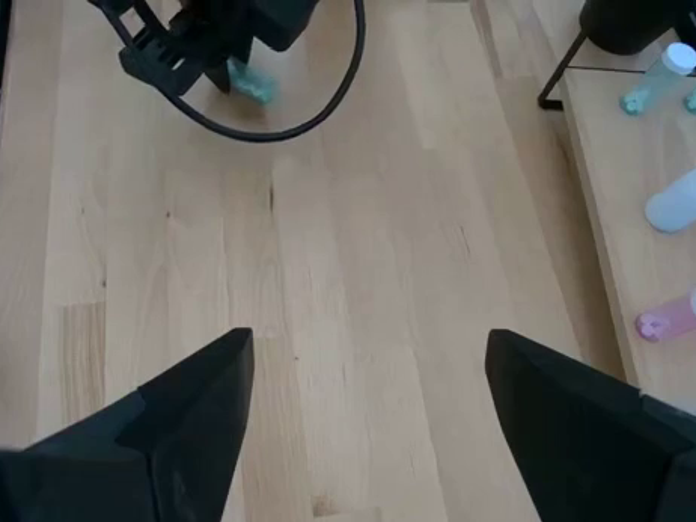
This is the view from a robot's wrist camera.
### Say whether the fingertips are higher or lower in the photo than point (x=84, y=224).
lower

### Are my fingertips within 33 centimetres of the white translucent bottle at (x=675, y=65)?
no

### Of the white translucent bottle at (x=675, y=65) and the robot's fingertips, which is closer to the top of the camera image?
the white translucent bottle at (x=675, y=65)

